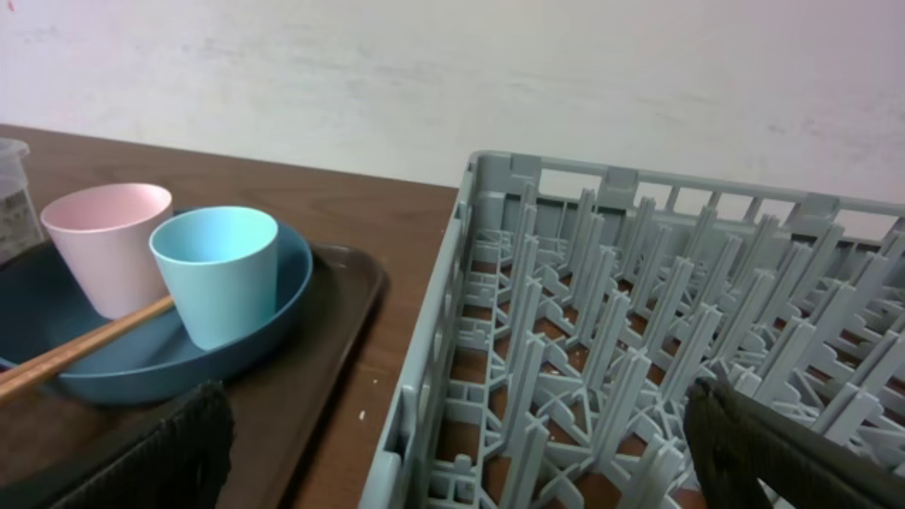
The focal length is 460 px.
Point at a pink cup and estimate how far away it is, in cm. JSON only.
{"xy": [108, 253], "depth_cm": 29.5}
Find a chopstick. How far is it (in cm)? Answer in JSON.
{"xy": [43, 368], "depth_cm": 22.8}
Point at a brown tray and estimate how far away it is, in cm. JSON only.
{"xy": [51, 424], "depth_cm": 26.5}
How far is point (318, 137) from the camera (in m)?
0.62
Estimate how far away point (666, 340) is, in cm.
36.3
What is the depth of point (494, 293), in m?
0.39
